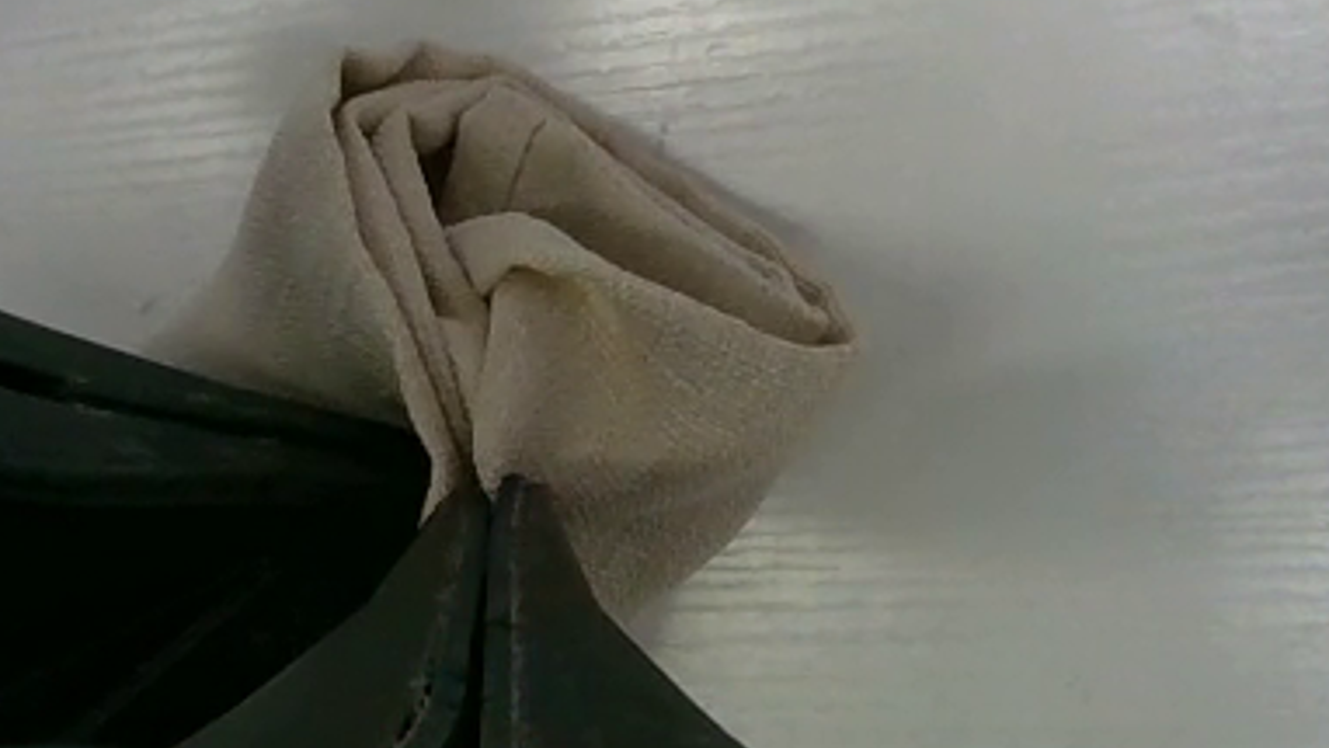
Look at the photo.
5 cm of clearance, enough for the cloth at pixel (x=474, y=262)?
1. No
2. Yes
=> 1. No
